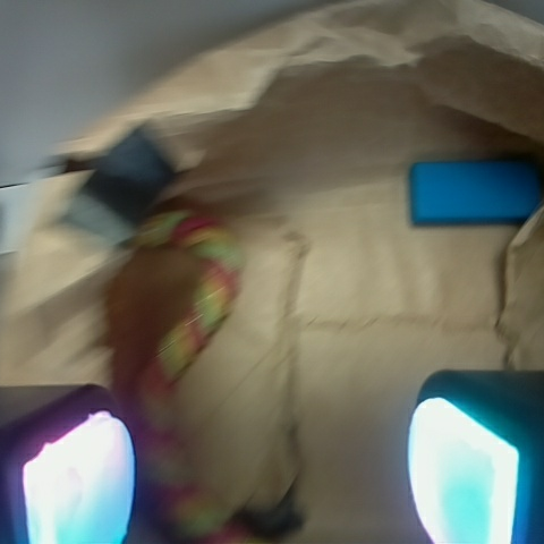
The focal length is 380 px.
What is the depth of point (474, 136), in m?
0.175
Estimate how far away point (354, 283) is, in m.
0.188
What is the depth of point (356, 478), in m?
0.177
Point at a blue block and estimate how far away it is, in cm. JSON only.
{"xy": [487, 192], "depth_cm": 17.8}
